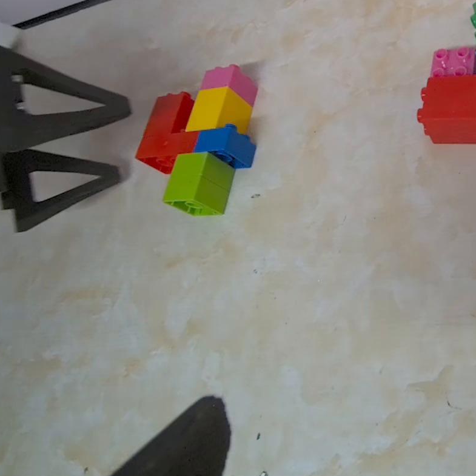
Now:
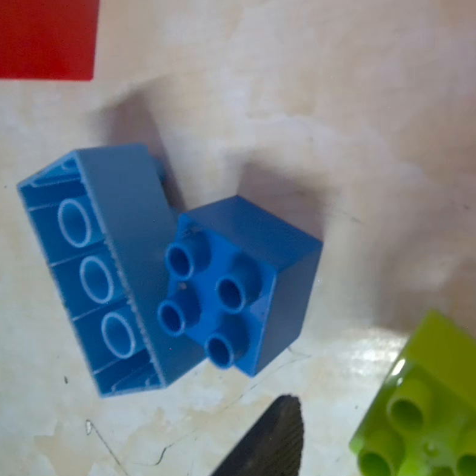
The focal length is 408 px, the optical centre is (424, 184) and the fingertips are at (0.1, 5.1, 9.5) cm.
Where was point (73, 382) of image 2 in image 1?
[264, 437]
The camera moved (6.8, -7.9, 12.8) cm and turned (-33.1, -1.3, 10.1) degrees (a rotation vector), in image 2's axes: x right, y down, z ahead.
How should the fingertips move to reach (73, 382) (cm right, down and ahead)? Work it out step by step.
Match in image 1: (264, 437)
Lens distortion: small
With the camera's turn undone = (264, 437) rotated by (33.1, 1.3, -10.1) degrees = (320, 193)
Shift in x = 320 − 73 = 247 px
Pixels from centre = 320 − 424 = -104 px
Depth = (focal length × move right − pixels from centre × move ahead) / shift = (408 × 6.8 − (-104) × 12.8) / 247 = (2774.4 − (-1331.2)) / 247 = 4105.6 / 247 = 16.6 cm
Right of the camera ≈ -14.3 cm
Down from the camera ≈ 7.5 cm
From the fingertips = (right, down, depth) − fingertips = (-14.3, 7.5, 16.6) − (0.1, 5.1, 9.5) = (-14.4, 2.4, 7.1) cm
Between the fingers? no
